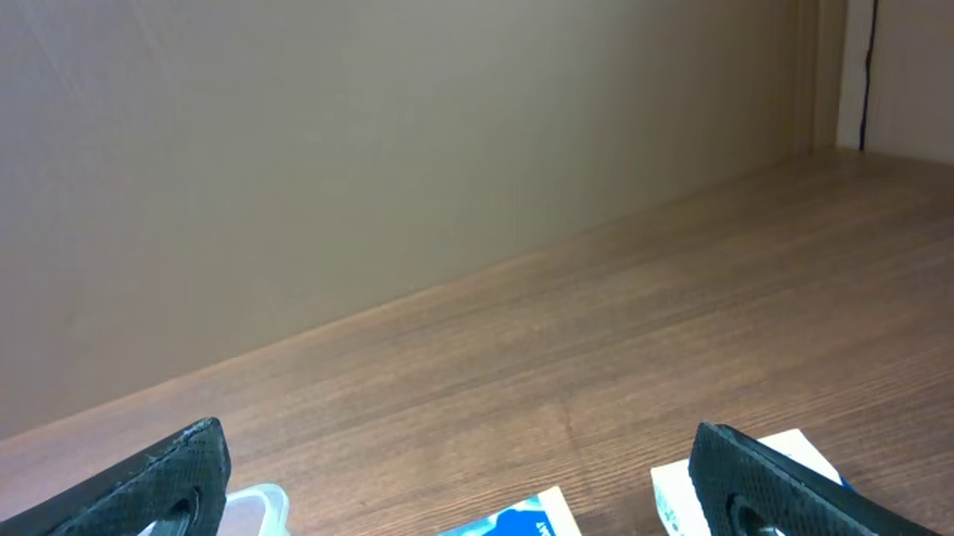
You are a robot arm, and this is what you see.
Looking at the image, how far left or right of the fingertips is the white box at (680, 498)? Reply in plain English. Answer: 3.9 inches right to line up with the white box at (680, 498).
How far does the arm still need to advance before the fingertips are even with the white box at (680, 498)? Tell me briefly. Answer: About 3.7 inches along the axis.
Need the vertical delta between the gripper's pointing axis and the white box at (680, 498) in gripper coordinates. Answer in a sentence. Answer: Shift 5.0 inches down to line up.
